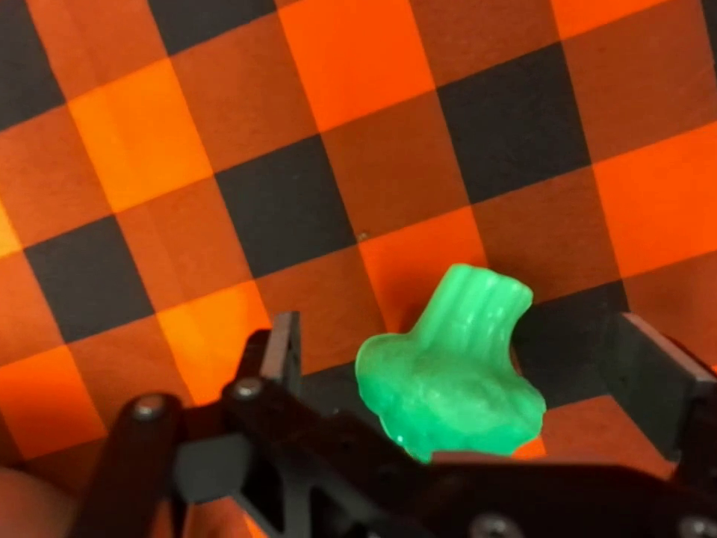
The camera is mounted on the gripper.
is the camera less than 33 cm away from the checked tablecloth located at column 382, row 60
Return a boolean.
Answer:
true
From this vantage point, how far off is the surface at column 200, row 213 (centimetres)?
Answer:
20.0 cm
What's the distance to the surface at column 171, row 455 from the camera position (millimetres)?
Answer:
94 mm
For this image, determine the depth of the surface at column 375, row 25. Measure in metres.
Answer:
0.180 m
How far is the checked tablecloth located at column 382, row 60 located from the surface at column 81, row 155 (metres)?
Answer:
0.115 m
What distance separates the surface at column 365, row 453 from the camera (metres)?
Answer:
0.090 m
